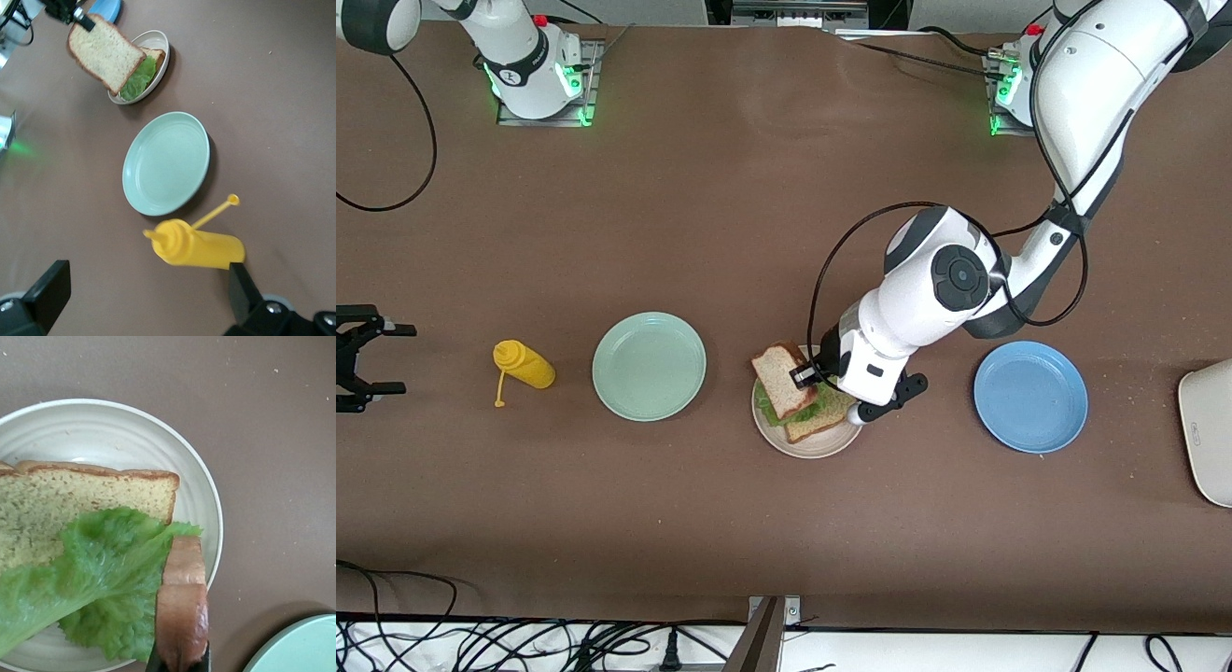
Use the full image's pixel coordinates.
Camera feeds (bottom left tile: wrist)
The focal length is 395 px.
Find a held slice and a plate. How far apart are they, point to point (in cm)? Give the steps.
Held slice: at (183, 606), depth ≈ 13.9 cm
Plate: at (80, 427), depth ≈ 26.7 cm
Gap in the image plane ≈ 11.9 cm
Depth gap = 26.7 − 13.9 = 12.8 cm
Straight-line distance = √(gap in the image plane² + depth gap²) = √(11.9² + 12.8²) = 17.5 cm
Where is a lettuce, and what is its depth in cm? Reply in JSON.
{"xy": [80, 581], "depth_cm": 25.5}
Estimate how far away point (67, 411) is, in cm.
25.3
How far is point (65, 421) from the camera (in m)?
0.259
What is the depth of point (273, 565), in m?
0.381
